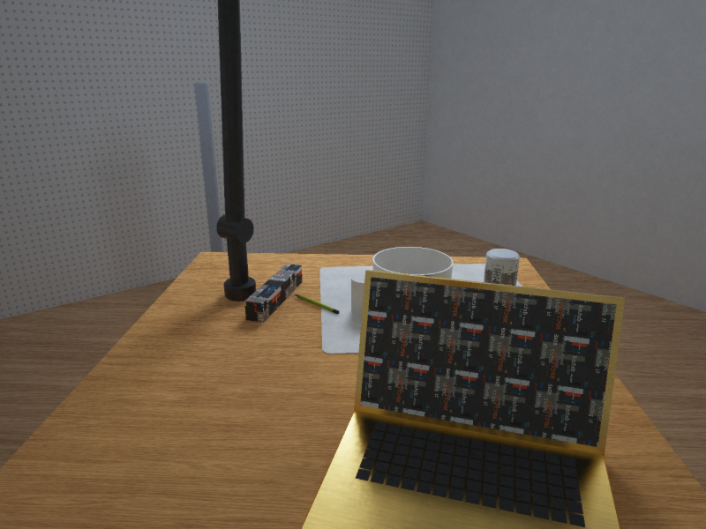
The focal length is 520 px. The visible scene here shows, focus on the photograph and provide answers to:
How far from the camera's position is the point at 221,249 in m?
2.658

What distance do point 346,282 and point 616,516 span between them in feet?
2.486

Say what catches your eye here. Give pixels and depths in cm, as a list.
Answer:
- laptop [476,409]: 72.0 cm
- box [273,293]: 107.9 cm

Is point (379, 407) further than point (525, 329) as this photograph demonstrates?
Yes

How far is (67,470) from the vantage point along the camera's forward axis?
66.9cm

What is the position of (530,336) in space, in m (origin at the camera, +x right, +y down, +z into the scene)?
(0.236, 0.096, 0.694)

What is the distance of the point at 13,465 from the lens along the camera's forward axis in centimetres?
67.7

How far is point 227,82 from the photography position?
3.295 ft

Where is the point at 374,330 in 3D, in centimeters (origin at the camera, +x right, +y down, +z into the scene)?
(3.1, 9.4, 75.0)

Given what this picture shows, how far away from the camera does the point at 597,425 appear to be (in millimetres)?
680

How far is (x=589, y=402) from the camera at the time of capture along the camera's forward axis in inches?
26.82

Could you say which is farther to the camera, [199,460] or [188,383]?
[188,383]

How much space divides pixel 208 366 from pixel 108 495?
0.292 m

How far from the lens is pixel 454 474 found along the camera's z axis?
0.646m

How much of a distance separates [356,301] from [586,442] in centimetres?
50.8

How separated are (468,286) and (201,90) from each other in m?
2.044

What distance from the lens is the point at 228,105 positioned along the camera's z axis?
1017mm

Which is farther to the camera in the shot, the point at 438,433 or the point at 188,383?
the point at 188,383
